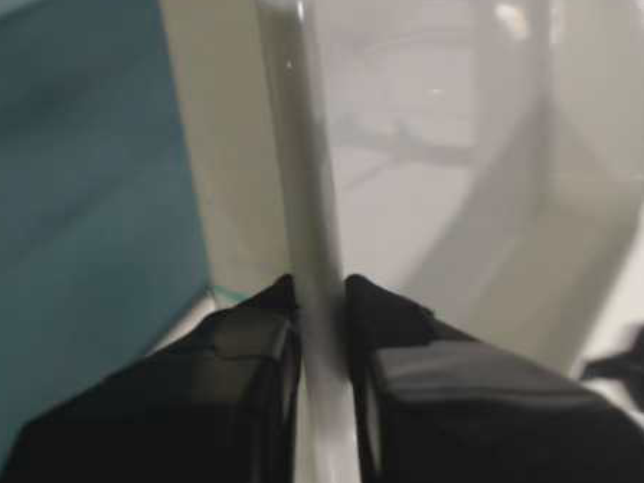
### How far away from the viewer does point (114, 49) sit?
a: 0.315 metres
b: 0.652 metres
b

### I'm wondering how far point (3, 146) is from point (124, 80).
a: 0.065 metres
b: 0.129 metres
b

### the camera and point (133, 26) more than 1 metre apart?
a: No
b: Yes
a

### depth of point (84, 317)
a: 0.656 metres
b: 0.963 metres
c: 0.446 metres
a

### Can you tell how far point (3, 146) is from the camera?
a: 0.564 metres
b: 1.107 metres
a

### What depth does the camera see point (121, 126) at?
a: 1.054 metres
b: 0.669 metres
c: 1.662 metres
b

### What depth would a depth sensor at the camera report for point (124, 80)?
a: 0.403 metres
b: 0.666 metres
b

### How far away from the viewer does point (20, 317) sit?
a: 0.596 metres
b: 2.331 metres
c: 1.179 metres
a

